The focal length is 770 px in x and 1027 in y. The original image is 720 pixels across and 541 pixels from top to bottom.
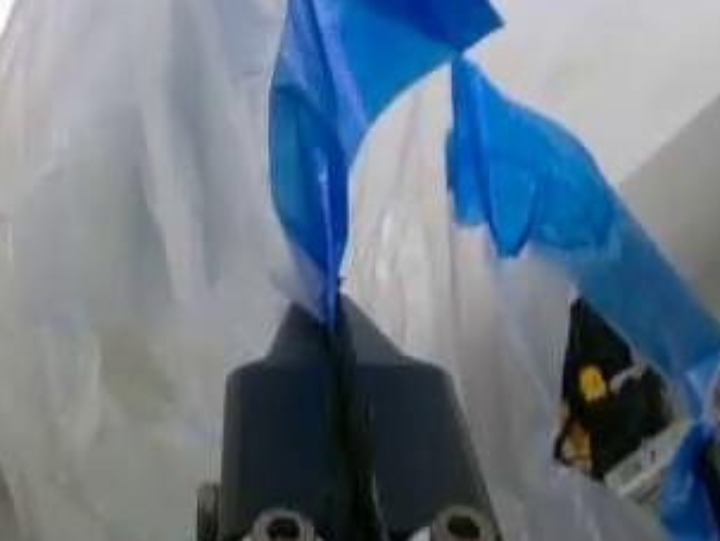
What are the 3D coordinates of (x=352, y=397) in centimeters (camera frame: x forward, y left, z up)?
(11.6, 0.1, -1.4)

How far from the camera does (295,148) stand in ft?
0.446

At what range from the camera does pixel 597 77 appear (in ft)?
1.993

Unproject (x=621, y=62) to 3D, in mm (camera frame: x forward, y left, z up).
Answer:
(611, -193, 115)

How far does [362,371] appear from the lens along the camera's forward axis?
0.118m

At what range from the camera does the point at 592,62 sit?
1.940ft

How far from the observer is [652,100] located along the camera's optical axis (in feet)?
2.197

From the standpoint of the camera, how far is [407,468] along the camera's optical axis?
0.102m

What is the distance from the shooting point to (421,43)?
0.463ft

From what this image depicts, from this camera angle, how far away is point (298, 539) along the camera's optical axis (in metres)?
0.088

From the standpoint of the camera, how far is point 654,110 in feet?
2.244
